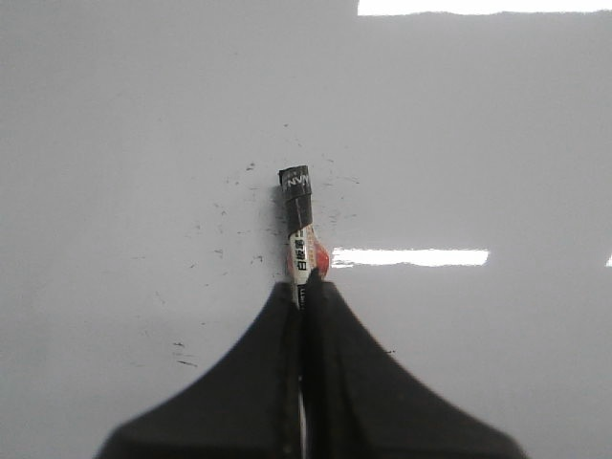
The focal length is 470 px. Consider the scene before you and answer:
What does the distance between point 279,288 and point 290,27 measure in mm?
291

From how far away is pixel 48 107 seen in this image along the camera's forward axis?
13.83 inches

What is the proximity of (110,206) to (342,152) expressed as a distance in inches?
6.85

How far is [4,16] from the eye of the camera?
0.361 meters

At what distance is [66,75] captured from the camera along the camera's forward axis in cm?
35.5

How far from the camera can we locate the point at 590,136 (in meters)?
0.355

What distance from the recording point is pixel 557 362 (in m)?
0.329

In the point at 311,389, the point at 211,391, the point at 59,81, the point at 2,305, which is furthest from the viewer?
the point at 59,81

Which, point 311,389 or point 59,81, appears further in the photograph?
point 59,81

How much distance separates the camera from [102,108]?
35.2cm

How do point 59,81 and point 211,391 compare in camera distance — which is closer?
point 211,391

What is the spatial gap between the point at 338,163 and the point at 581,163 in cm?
18.1

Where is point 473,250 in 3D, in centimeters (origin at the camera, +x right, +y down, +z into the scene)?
(12.1, 3.0, 34.0)

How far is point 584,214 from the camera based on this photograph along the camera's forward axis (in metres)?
0.346

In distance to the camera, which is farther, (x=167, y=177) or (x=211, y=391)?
(x=167, y=177)

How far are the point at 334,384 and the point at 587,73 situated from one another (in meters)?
0.377

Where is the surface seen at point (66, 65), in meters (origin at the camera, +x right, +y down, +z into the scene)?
(-0.181, -0.107, 0.356)

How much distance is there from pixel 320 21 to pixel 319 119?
78 millimetres

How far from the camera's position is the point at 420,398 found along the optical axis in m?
0.071

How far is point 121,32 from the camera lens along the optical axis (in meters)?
0.360

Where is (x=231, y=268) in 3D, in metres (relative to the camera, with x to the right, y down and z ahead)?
(-0.054, 0.043, 0.336)

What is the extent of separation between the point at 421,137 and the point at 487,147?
50mm

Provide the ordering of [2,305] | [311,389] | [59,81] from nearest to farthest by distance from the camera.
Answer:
[311,389]
[2,305]
[59,81]
